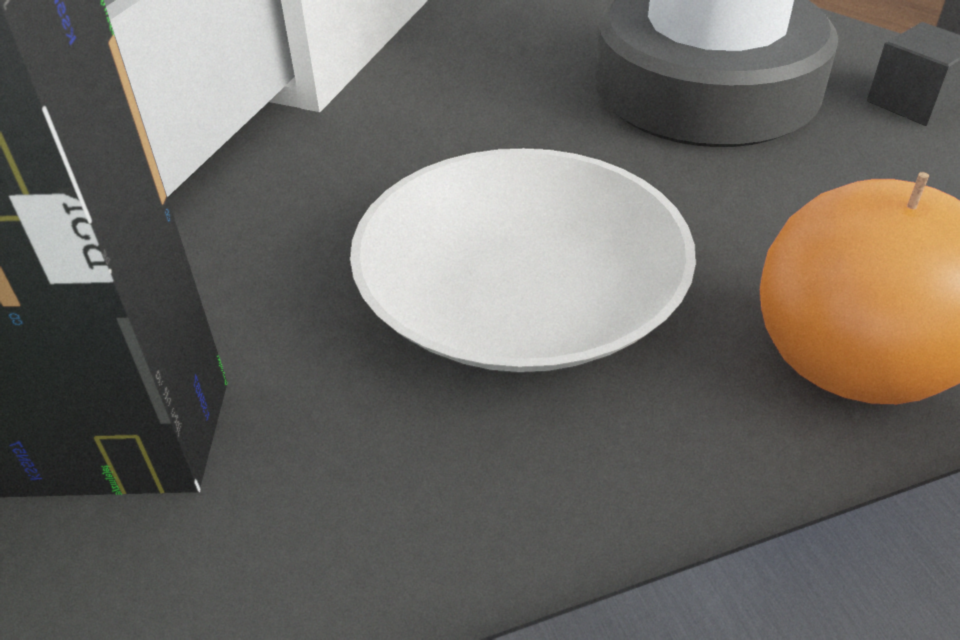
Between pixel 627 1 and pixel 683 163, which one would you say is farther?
pixel 627 1

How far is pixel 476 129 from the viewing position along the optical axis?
15.27 inches

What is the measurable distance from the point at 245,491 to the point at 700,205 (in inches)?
7.93

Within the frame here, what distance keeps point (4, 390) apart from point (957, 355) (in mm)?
245

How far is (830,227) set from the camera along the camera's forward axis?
0.242 m

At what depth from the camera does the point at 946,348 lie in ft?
0.760

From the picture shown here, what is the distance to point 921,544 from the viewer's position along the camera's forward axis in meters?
0.220

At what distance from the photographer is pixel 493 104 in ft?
1.323

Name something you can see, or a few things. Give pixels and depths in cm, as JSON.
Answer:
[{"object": "bowl", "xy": [523, 259], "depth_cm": 31.6}]

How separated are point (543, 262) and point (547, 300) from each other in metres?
0.020

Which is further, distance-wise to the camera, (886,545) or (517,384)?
(517,384)

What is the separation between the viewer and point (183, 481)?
0.808 ft

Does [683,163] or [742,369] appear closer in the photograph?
[742,369]

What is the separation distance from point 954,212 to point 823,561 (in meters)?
0.101

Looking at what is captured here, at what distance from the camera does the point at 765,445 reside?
25.9cm

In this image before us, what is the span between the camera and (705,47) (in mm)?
363

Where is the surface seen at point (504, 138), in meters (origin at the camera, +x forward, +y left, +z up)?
(0.382, -0.011, 0.078)

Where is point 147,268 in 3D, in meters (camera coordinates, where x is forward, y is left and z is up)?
(0.216, 0.081, 0.013)
